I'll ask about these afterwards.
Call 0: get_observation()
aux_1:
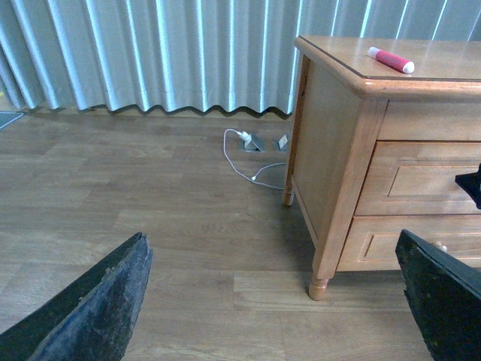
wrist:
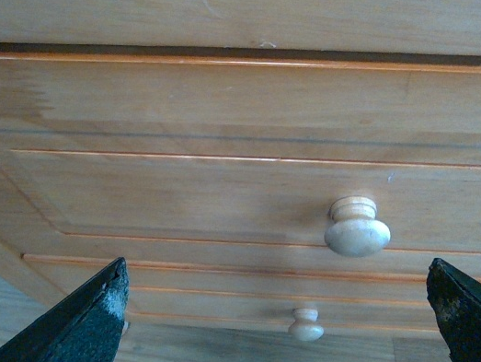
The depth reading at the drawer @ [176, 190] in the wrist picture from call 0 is 0.148 meters.
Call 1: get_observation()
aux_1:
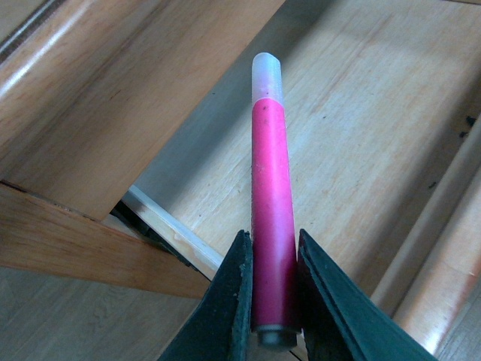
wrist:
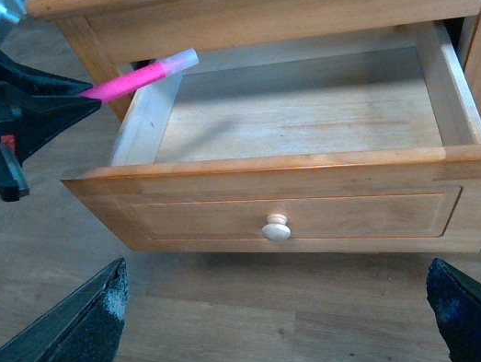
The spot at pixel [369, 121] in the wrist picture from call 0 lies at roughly 0.110 meters from the camera.
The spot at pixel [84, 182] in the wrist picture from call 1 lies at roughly 0.327 meters from the camera.
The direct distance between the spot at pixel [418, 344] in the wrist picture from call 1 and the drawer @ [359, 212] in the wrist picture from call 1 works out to 0.356 meters.
